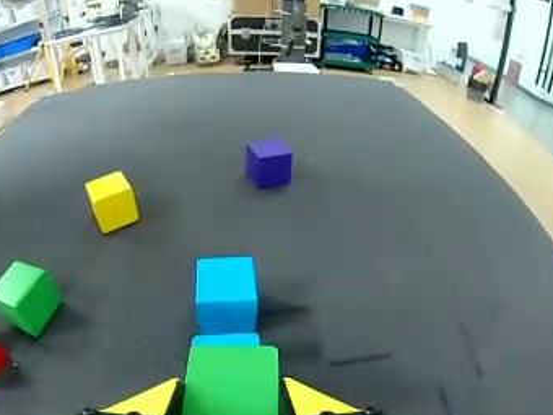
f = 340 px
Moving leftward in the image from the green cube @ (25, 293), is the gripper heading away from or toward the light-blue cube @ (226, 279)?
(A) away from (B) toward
A
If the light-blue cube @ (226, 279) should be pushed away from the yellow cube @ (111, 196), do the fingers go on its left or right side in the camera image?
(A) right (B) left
B
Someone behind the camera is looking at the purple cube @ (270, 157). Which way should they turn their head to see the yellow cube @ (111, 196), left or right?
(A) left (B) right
A
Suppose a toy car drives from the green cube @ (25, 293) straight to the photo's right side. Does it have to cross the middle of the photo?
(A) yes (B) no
A
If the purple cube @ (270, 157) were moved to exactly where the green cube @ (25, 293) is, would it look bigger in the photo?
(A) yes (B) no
A
